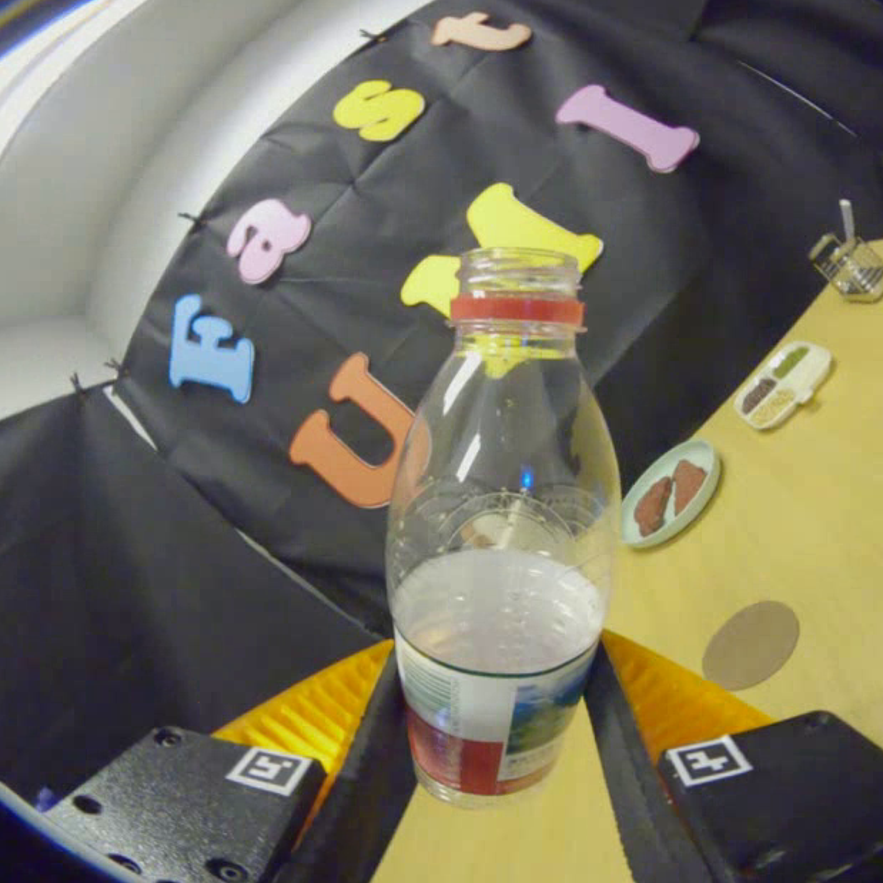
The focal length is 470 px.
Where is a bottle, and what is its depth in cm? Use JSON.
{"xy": [502, 531], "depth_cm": 9.1}
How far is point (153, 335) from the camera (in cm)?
115.0
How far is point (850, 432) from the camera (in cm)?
38.8
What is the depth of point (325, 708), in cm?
9.3
